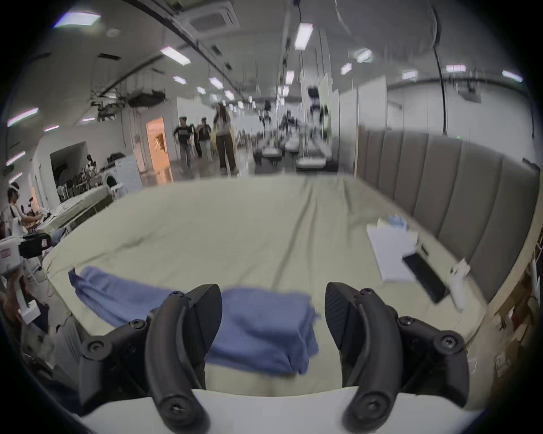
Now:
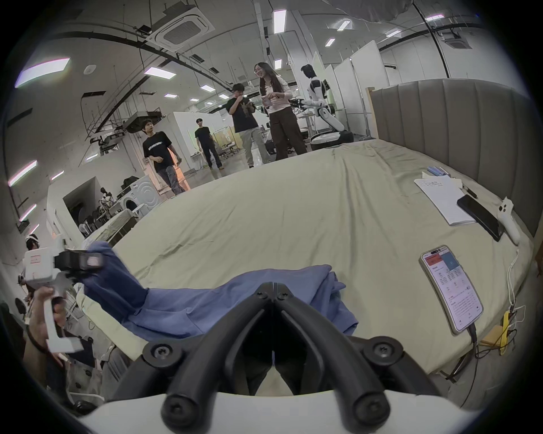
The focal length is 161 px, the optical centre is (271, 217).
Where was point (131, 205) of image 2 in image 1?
[111, 182]
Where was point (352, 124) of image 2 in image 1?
[342, 153]
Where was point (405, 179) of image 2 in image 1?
[358, 225]
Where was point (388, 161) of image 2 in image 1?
[352, 202]
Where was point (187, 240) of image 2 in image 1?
[149, 236]
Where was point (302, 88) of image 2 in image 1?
[304, 107]
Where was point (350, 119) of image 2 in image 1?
[341, 147]
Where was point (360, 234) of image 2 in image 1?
[289, 269]
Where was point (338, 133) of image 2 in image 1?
[324, 160]
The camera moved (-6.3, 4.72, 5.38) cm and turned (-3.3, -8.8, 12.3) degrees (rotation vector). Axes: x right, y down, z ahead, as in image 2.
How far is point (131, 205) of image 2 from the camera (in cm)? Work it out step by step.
Same point in image 1: (111, 182)
Lens distortion: too large to triangulate
Depth ≈ 218.3 cm
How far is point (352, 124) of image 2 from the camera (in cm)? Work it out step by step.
Same point in image 1: (342, 153)
Lens distortion: too large to triangulate
Depth ≈ 316.2 cm
